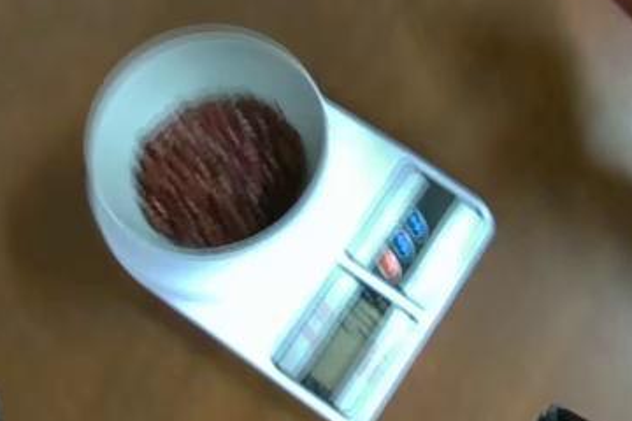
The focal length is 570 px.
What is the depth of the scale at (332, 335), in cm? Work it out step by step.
Actual span ≈ 15.4 cm
Edges: (248, 361), (402, 147)
Span in pixels = √((402 - 248)² + (361 - 147)²) = 264 px
Distance = focal length · actual span / span in pixels = 570 · 15.4 / 264 = 33.2 cm
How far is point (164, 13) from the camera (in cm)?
40.6
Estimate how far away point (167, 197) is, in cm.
31.4
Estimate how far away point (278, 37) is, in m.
0.393
